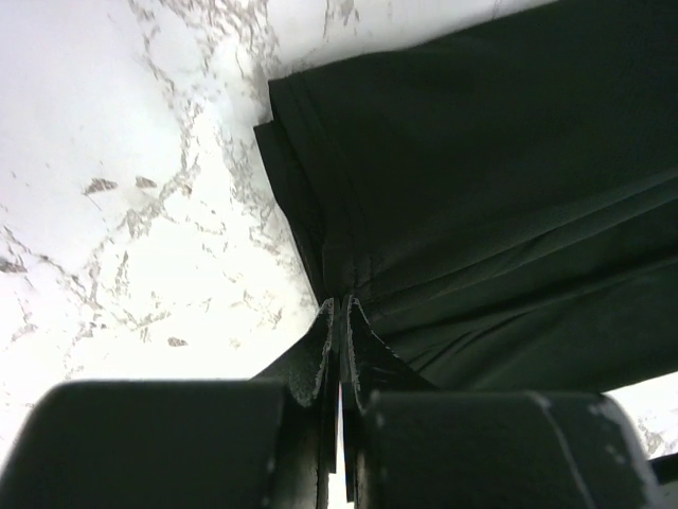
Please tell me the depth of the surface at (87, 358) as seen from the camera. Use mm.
227

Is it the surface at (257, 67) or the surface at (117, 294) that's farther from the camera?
surface at (117, 294)

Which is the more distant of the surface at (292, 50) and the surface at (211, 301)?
surface at (211, 301)

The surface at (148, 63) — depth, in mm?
172

